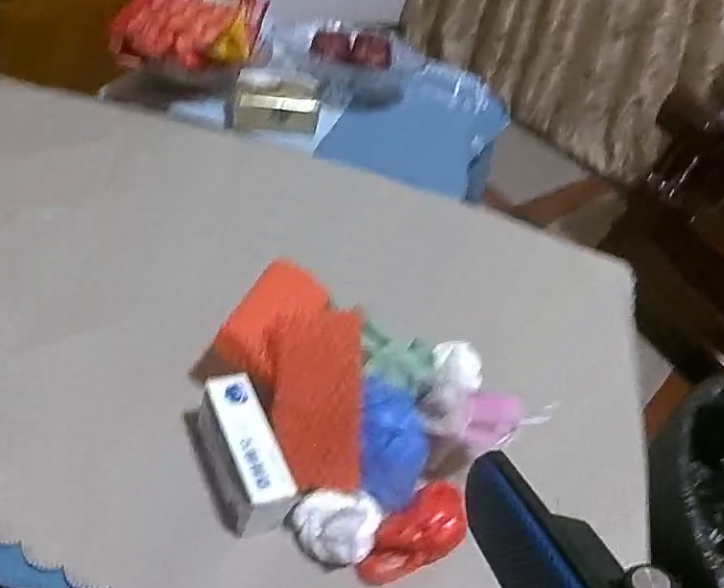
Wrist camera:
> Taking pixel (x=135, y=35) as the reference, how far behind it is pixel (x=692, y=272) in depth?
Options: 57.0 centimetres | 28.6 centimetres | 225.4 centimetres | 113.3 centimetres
57.0 centimetres
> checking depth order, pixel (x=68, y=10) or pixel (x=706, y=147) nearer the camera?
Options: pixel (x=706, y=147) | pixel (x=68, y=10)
pixel (x=68, y=10)
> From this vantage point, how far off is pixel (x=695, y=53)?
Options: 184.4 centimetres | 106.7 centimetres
184.4 centimetres
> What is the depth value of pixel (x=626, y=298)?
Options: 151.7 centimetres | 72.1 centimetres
72.1 centimetres
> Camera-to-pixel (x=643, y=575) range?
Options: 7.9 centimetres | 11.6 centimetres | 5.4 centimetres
7.9 centimetres
